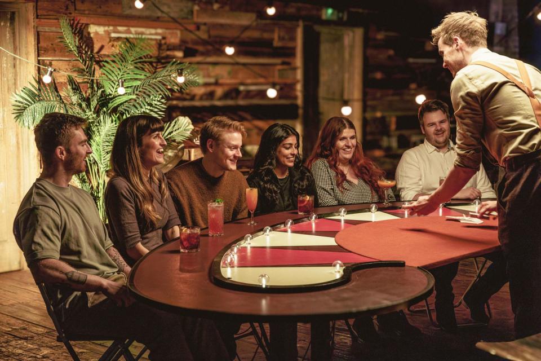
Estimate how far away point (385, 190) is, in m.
3.752
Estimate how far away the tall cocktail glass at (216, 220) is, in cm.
283.4
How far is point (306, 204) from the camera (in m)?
3.400
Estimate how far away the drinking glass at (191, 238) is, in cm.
251.4
